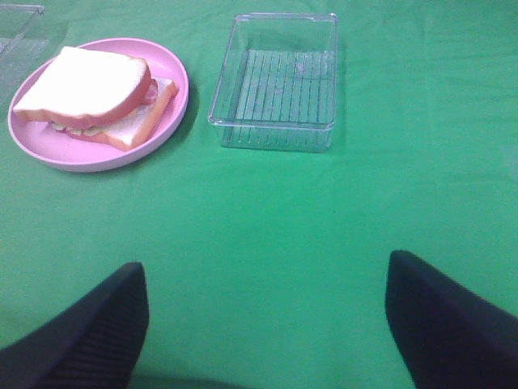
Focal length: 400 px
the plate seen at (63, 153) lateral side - left
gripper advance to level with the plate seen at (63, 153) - 14 in
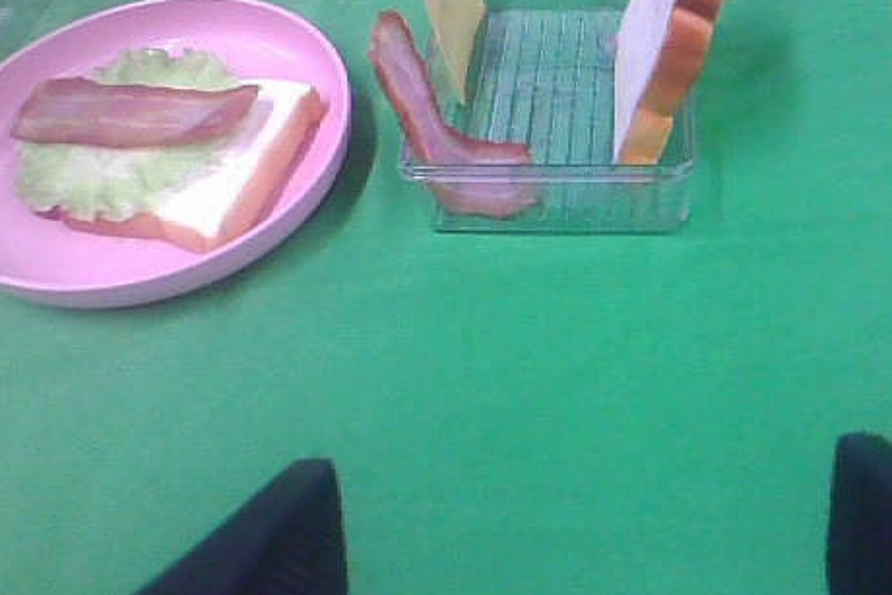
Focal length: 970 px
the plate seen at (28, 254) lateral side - left
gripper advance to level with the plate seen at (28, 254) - 14 in
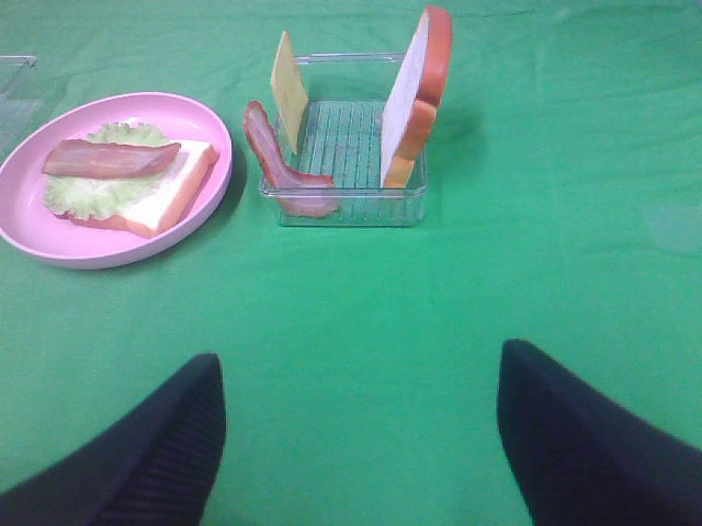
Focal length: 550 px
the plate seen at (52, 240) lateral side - left
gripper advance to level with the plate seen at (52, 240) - 14 in
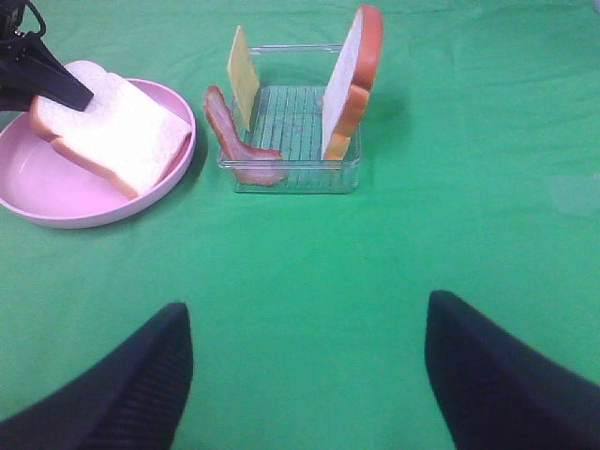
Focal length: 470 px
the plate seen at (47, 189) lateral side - left
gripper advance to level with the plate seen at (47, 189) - 14 in
